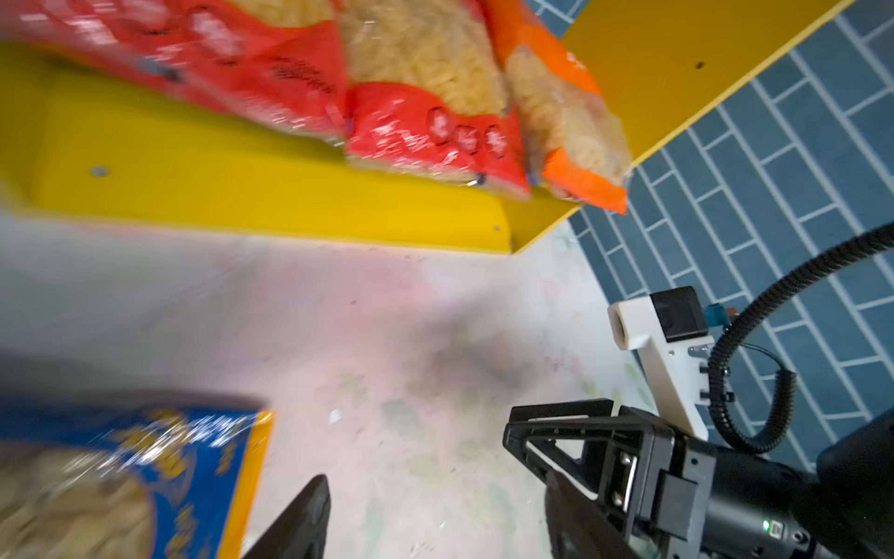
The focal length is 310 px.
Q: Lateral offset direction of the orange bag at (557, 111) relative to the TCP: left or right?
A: right
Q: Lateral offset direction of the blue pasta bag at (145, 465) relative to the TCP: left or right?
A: left
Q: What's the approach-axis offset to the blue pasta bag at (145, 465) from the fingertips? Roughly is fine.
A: 0.07 m
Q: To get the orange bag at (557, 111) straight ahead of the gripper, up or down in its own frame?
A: up
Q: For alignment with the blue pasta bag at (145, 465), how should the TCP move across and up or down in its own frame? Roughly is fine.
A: left 0.17 m, then down 0.07 m
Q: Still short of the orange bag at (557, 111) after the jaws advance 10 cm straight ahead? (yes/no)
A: yes
